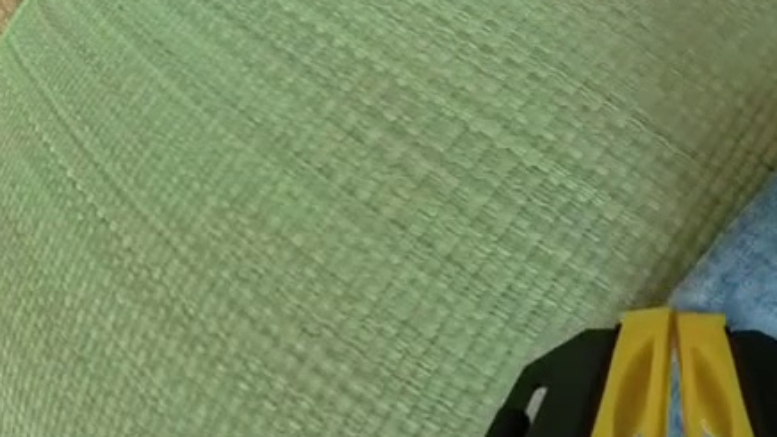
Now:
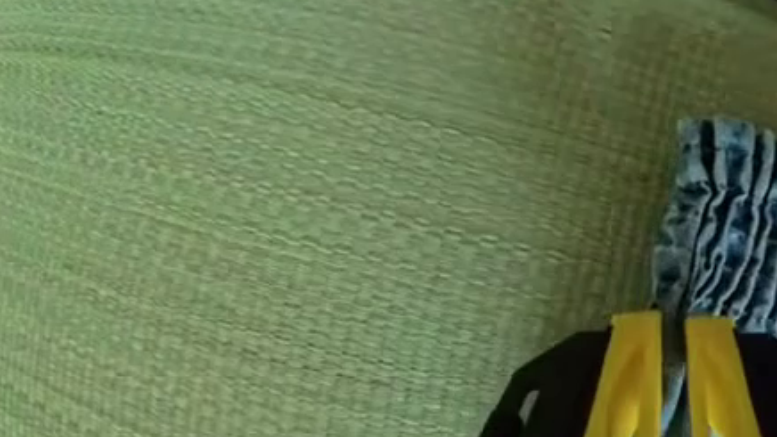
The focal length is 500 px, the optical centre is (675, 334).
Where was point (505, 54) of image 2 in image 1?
out of view
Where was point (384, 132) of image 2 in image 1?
out of view
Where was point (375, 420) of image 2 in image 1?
[625, 51]
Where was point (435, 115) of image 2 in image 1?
out of view
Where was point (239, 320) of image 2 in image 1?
out of view
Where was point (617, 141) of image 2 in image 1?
out of view
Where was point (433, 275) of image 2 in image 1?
out of view
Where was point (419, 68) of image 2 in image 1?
out of view
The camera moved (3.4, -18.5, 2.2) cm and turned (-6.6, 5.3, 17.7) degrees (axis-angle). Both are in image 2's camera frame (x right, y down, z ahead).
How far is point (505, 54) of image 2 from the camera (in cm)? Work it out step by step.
Match in image 1: out of view, so can't triangulate
Estimated depth ≈ 20.9 cm
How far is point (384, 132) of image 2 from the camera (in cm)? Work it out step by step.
Match in image 1: out of view, so can't triangulate
Estimated depth ≈ 18.8 cm
